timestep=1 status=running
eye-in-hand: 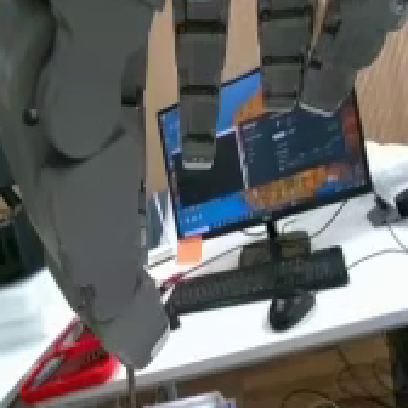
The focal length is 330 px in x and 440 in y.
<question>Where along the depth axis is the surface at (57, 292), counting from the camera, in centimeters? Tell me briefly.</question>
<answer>Looks like 101 cm.</answer>
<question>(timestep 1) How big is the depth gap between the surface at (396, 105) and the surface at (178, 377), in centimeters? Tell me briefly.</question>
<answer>Approximately 160 cm.</answer>
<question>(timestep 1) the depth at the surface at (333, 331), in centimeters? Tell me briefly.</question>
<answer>Depth: 59 cm.</answer>
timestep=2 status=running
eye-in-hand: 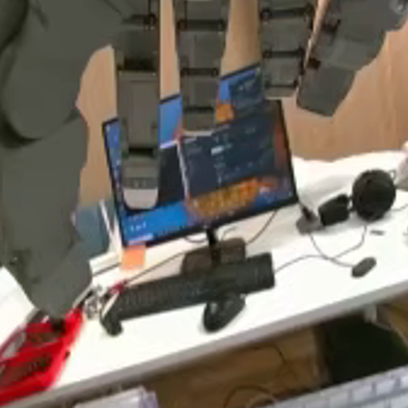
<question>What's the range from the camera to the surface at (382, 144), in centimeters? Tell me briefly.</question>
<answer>About 249 cm.</answer>
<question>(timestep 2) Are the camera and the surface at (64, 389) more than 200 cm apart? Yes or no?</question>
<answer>No.</answer>
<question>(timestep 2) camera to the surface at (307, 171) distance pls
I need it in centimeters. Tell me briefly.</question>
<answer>It's about 104 cm away.</answer>
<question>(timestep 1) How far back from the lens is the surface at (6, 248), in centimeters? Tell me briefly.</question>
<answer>94 cm.</answer>
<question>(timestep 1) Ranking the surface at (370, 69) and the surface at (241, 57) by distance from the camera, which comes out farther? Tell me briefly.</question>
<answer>The surface at (241, 57) sits farther back.</answer>
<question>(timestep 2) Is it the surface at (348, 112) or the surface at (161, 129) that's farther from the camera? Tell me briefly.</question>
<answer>The surface at (348, 112), by depth.</answer>
